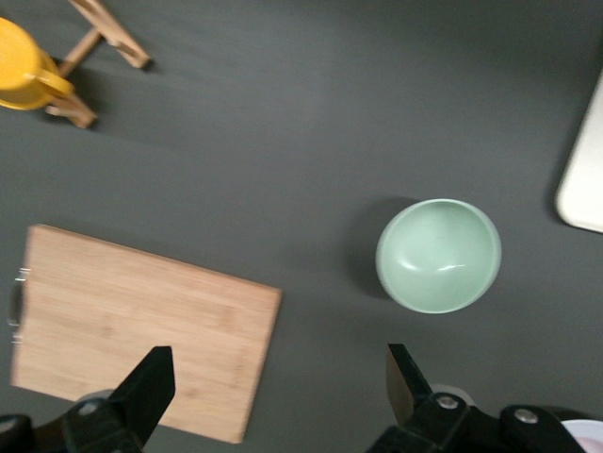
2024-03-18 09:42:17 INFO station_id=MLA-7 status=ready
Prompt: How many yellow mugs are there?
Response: Just one.

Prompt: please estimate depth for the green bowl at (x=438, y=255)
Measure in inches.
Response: around 18.1 in

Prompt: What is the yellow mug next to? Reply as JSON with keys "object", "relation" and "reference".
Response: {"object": "yellow mug", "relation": "next to", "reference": "wooden stand"}

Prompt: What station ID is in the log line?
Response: The station ID is MLA-7.

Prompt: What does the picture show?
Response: A grey surface seen from above, with a wooden board, a pale green bowl, a yellow mug by a wooden stand, part of a white object, and black gripper parts at the bottom edge.

